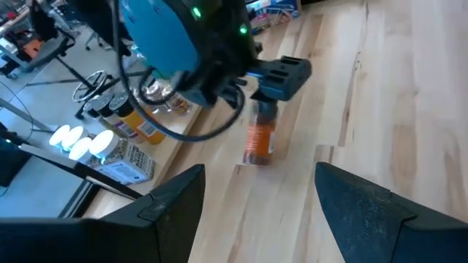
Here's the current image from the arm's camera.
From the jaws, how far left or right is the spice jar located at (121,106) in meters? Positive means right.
-0.207
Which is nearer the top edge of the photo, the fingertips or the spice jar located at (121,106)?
the spice jar located at (121,106)
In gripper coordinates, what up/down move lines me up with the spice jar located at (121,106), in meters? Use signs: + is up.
-0.038
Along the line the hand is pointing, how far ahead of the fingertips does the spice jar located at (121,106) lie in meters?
0.299
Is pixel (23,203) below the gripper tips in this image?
yes
